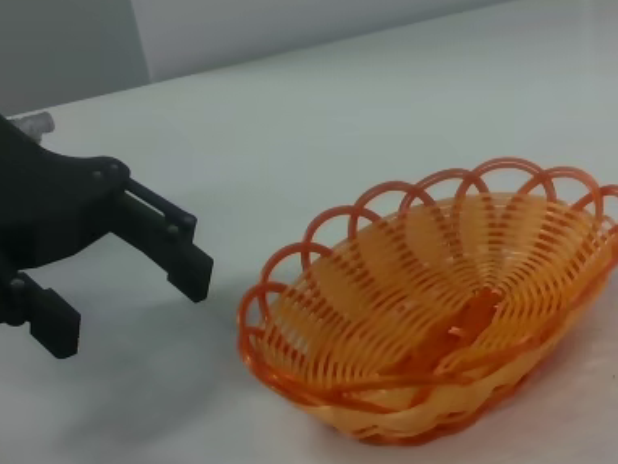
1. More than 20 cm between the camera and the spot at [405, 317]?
yes
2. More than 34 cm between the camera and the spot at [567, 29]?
yes
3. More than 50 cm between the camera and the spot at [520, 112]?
yes
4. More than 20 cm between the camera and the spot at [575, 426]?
yes
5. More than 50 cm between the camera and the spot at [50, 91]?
yes
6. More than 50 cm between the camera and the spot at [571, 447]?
no
